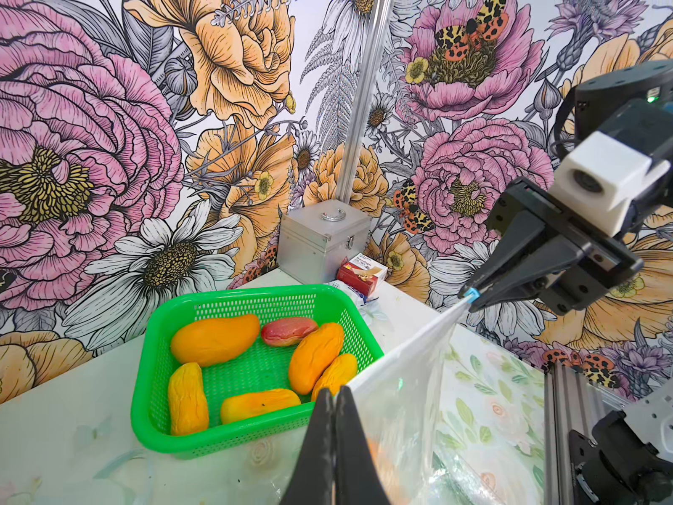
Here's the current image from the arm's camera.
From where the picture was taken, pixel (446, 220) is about 32.1in away.
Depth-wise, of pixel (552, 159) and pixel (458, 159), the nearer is pixel (552, 159).
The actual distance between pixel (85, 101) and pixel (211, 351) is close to 15.1in.
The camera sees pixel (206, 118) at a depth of 19.6in.
